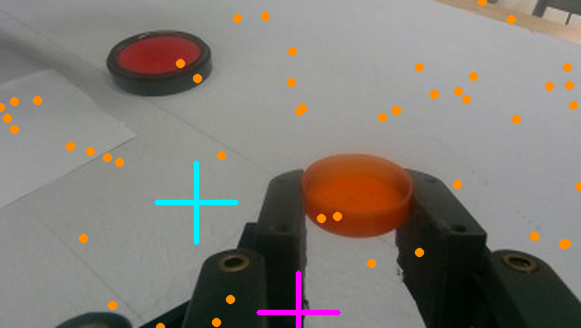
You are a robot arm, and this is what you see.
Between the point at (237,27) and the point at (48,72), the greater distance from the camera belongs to the point at (237,27).
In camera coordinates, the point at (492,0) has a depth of 1.781 m.
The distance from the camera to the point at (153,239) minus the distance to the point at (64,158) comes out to -0.039 m.
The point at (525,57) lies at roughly 0.303 m from the camera.
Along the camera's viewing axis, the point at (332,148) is 0.222 m out.
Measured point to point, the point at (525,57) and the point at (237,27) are 0.242 m apart.
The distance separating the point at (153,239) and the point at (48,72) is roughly 0.176 m.
